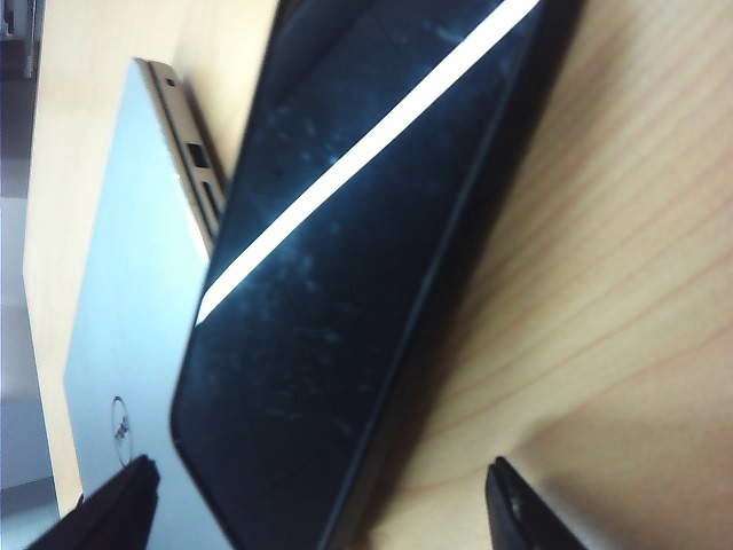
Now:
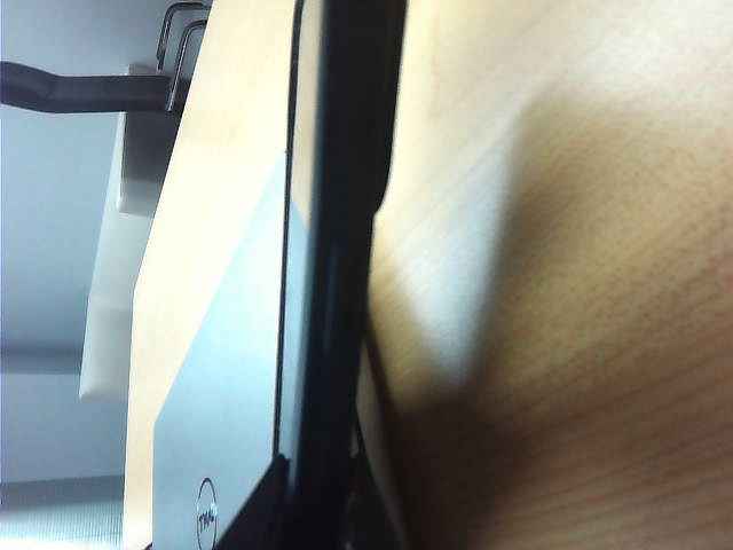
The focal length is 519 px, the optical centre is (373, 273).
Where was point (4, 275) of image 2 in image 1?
out of view
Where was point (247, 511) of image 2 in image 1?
on the gripper
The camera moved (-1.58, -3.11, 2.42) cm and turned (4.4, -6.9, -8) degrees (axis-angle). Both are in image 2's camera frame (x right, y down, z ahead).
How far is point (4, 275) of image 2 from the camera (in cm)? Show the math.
In image 1: out of view, so can't triangulate
Estimated depth ≈ 153.6 cm
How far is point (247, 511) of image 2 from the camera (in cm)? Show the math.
In image 1: it moves with the camera, so can't triangulate
Estimated depth ≈ 8.1 cm
